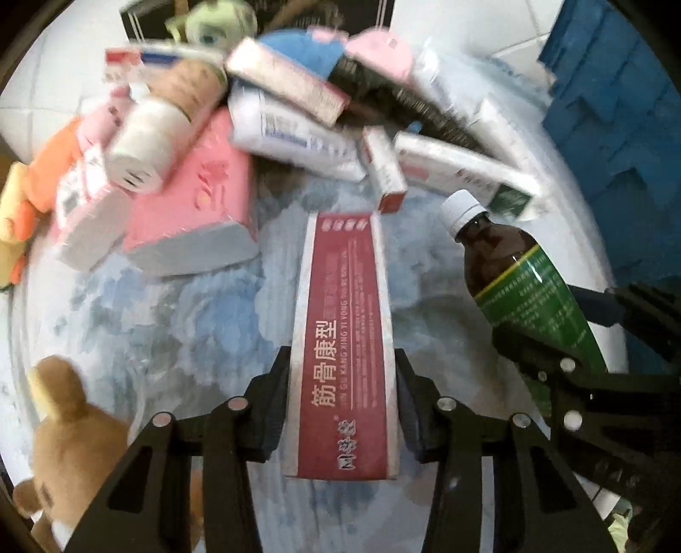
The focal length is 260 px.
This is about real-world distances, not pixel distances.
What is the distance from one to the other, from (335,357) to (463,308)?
10.7 cm

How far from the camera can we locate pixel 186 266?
0.147 meters

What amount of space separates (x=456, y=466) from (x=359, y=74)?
0.737ft

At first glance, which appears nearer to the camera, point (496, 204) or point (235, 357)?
point (235, 357)

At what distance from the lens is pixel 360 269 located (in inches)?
5.27

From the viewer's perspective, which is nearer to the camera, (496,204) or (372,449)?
(372,449)

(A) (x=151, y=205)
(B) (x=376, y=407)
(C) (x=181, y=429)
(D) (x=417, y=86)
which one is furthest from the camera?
(D) (x=417, y=86)

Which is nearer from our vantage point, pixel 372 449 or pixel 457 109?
pixel 372 449

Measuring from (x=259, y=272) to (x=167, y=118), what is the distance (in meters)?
0.115

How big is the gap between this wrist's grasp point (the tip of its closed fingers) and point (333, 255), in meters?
0.053

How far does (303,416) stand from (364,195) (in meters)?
0.157

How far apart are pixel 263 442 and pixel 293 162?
0.164 meters

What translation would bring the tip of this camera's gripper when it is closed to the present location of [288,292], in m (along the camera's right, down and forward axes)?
(-0.032, -0.032, 0.034)

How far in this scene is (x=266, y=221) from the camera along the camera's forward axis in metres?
0.178

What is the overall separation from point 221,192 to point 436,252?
0.482 ft

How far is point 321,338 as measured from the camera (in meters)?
0.114

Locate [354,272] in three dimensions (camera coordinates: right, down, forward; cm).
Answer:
(0.8, -0.8, 13.3)

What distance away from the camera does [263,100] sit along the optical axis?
0.435ft

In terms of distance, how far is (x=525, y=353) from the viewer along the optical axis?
0.095 m

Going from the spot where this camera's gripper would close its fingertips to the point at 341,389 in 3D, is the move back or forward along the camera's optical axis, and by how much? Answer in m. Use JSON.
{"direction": "back", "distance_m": 0.031}

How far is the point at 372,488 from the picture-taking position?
12.9 centimetres

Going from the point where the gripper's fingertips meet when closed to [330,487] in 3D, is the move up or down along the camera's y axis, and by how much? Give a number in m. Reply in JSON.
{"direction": "down", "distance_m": 0.090}

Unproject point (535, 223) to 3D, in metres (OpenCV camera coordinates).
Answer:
(0.190, -0.063, 0.196)

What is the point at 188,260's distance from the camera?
0.468ft

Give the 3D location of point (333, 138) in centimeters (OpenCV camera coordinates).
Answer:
(-0.4, -11.1, 17.1)

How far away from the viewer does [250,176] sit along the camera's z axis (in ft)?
0.459

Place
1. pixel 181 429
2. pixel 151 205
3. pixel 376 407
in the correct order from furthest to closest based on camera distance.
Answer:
pixel 151 205 > pixel 376 407 > pixel 181 429
